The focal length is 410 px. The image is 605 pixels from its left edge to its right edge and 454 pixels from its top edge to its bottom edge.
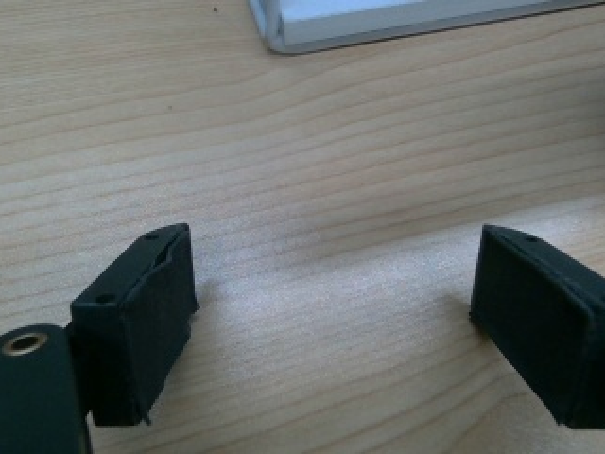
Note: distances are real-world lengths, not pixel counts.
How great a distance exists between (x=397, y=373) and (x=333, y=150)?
0.226 feet

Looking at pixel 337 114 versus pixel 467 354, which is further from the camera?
pixel 337 114

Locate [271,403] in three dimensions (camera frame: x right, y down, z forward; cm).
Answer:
(-0.7, 4.1, 9.4)

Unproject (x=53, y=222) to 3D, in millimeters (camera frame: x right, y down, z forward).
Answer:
(-72, -1, 116)

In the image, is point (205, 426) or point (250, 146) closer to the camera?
point (205, 426)

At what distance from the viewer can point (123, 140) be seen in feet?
0.430

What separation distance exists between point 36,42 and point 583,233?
0.654 ft

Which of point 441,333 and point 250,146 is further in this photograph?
point 250,146

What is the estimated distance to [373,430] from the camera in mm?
92

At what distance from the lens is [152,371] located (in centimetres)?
7.0

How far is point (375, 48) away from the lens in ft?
0.508

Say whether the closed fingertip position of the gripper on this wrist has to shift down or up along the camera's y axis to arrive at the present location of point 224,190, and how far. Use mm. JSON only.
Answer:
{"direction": "up", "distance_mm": 19}

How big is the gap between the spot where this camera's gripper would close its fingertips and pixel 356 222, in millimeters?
13

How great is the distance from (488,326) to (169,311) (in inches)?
2.70

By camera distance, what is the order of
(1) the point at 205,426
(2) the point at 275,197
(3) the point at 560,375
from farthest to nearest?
(2) the point at 275,197 > (1) the point at 205,426 > (3) the point at 560,375

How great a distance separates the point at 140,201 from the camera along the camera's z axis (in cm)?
12.0

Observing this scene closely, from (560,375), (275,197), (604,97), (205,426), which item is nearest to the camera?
(560,375)

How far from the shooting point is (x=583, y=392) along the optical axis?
6.5 centimetres

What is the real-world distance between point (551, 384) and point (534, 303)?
1.4 centimetres

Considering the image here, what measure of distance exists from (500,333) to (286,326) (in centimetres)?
4.8

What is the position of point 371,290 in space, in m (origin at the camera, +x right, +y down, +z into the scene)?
(0.018, 0.017, 0.108)

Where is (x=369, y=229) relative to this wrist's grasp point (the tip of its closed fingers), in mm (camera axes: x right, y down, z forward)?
(12, -7, 3)

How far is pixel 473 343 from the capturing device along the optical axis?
102 mm

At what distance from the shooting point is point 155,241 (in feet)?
0.269

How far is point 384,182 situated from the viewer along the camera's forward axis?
12.5cm

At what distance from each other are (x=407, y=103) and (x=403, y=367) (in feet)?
0.289

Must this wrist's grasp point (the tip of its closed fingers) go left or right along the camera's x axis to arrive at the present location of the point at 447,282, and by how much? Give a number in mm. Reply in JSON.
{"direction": "right", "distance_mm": 31}
